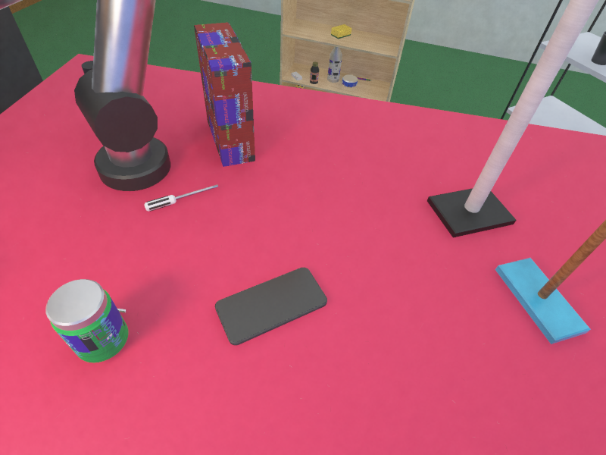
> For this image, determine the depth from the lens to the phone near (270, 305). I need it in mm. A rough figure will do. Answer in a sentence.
The phone near (270, 305) sits 538 millimetres from the camera.
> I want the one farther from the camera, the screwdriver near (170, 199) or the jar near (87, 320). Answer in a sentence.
Of the pair the screwdriver near (170, 199) and the jar near (87, 320), the one farther out is the screwdriver.
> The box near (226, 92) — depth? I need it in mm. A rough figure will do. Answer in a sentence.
Along the camera's viewing axis, the box near (226, 92) is 627 millimetres out.
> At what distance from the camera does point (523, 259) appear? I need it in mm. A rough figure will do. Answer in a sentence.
The camera sees point (523, 259) at a depth of 608 millimetres.
